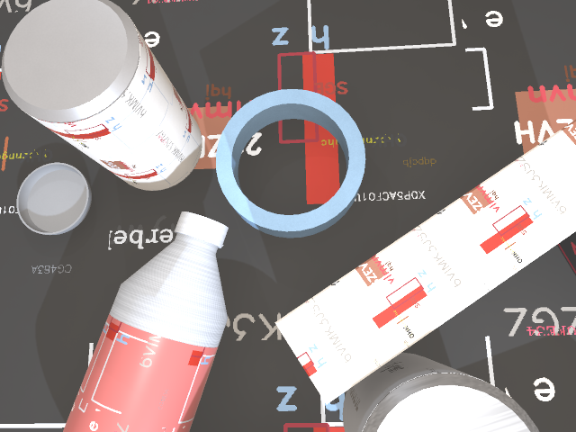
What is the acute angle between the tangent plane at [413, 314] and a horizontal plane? 0°.
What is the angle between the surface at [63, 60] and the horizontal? 0°.
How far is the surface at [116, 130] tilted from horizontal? 90°.
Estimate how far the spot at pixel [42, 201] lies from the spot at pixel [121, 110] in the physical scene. 149 millimetres.
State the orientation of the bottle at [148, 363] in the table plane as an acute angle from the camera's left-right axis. 72°.
